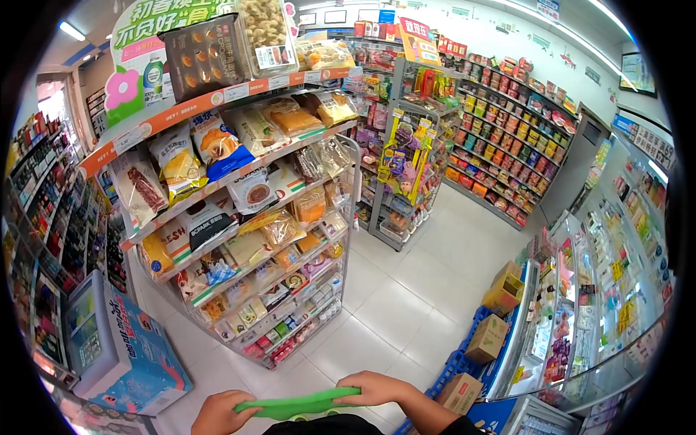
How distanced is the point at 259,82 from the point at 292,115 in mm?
203

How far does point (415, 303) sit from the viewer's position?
1845 millimetres

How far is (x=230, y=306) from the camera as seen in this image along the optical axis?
67.4 cm

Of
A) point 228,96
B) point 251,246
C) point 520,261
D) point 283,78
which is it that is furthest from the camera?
point 520,261

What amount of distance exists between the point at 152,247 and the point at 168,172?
194 millimetres

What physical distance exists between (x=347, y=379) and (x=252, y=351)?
0.81 metres

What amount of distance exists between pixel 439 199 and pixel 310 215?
6.954 feet

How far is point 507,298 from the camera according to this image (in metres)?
1.34

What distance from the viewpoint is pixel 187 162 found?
33.9 centimetres

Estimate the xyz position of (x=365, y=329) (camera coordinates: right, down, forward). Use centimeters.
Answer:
(17.3, 80.2, 149.0)

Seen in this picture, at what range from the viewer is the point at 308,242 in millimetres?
884

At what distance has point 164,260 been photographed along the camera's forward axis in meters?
0.39

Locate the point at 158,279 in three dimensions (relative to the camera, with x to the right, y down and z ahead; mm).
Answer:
(-433, 140, 379)

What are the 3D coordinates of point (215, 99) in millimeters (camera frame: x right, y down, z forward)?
(-222, -211, 301)

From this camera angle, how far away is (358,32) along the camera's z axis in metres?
2.33

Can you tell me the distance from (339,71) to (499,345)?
1826 millimetres

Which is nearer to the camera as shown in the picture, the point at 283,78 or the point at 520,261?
the point at 283,78

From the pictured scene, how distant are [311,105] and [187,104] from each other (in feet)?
1.37

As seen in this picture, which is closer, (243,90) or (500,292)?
(243,90)

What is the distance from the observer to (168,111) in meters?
0.25

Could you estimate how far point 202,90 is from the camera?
274mm

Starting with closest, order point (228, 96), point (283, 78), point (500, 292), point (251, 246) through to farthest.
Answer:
1. point (228, 96)
2. point (283, 78)
3. point (251, 246)
4. point (500, 292)

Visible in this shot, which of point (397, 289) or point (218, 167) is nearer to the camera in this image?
point (218, 167)
